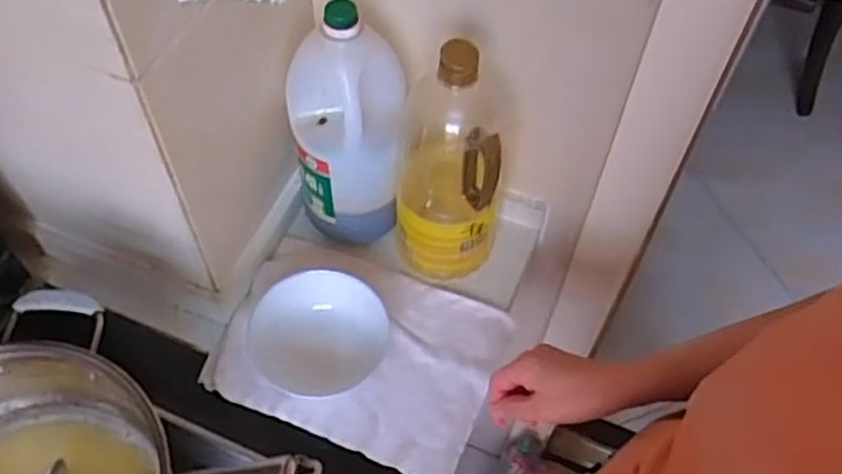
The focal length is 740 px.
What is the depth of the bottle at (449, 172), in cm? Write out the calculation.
Edge pixels: (458, 38), (442, 278)
True span ≈ 24.0 cm
Span in pixels = sqrt((458 - 442)^2 + (278 - 38)^2) = 241 px
Depth = focal length * true span / span in pixels = 740 * 24.0 / 241 = 73.7 cm
